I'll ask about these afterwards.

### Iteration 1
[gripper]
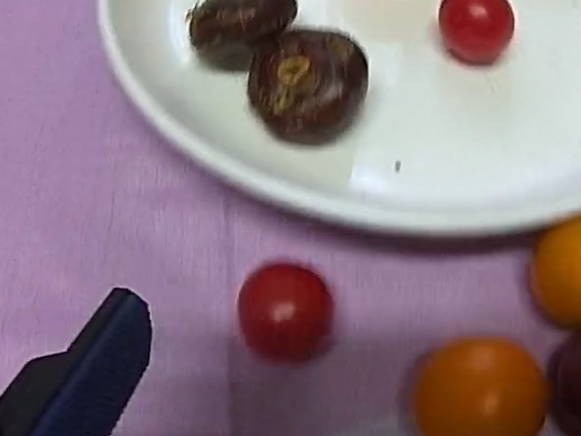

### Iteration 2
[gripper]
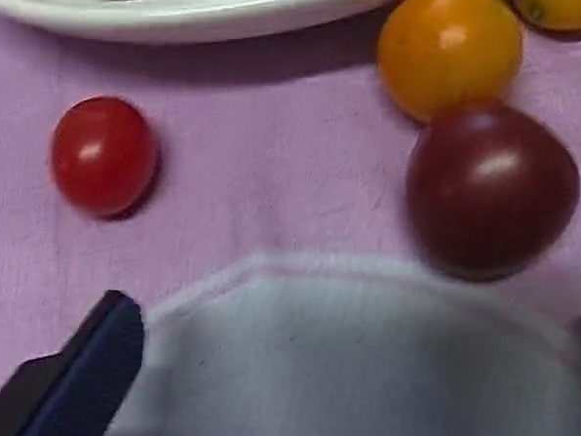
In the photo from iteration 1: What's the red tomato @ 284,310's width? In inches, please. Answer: The true width of the red tomato @ 284,310 is 1.1 inches.
